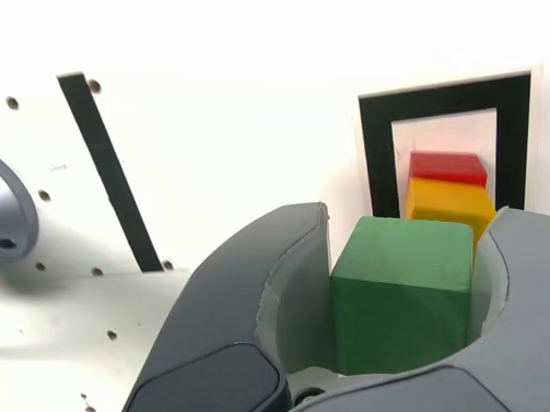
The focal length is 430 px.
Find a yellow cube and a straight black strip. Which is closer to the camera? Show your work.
Yellow cube: pixel (432, 199), depth: about 20.9 cm
Straight black strip: pixel (74, 87), depth: about 27.5 cm
Compare the depths: 20.9 < 27.5
Closer to the camera: yellow cube
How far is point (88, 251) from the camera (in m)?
0.338
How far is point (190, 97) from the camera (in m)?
0.269
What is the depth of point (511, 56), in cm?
23.5
